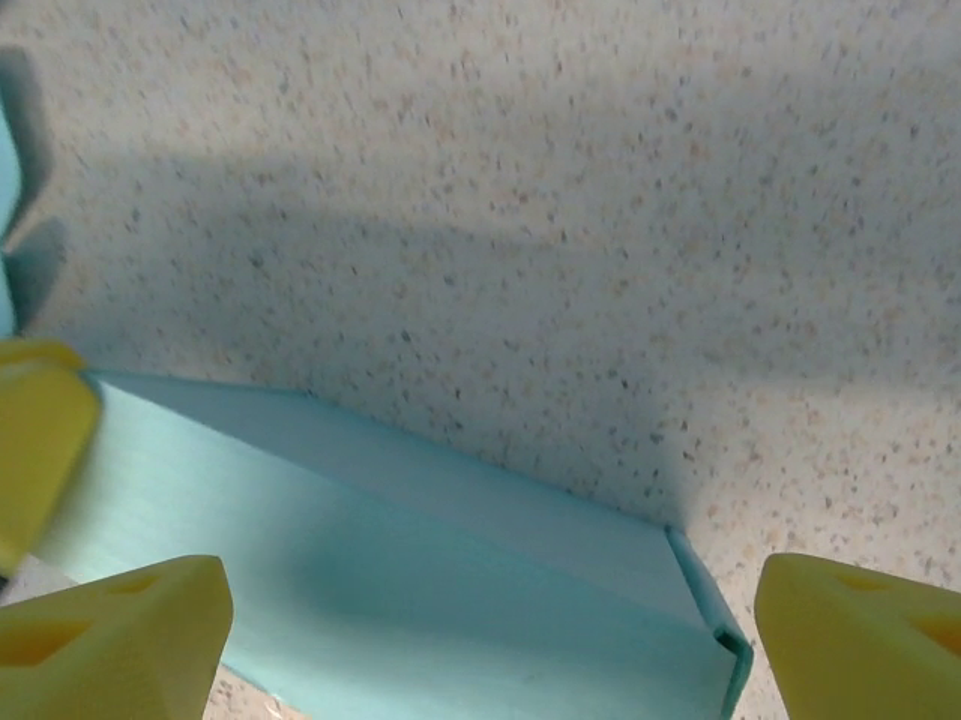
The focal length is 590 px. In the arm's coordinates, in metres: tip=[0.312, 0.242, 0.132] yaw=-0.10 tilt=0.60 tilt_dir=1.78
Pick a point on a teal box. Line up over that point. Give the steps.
Teal box: at (418, 581)
Spot straight below the gripper: (507, 564)
Offset right in the image: about -0.018 m
Offset up in the image: about -0.004 m
Image right, in the arm's axes = (cos(yaw), sin(yaw)) = (cos(-0.10), sin(-0.10)) = (0.995, -0.100)
Image up, in the arm's axes = (-sin(yaw), cos(yaw)) = (0.100, 0.995)
Move = offset right * image right + offset up * image up = -0.018 * (0.995, -0.100) + (-0.004) * (0.100, 0.995) = (-0.018, -0.002) m
New position = tip + move = (0.312, 0.242) + (-0.018, -0.002) = (0.294, 0.240) m
Length of the move = sqrt((-0.018)^2 + (-0.002)^2) = 0.018 m
Lined up before the move (within 0.02 m)? 0.018 < 0.02, so yes
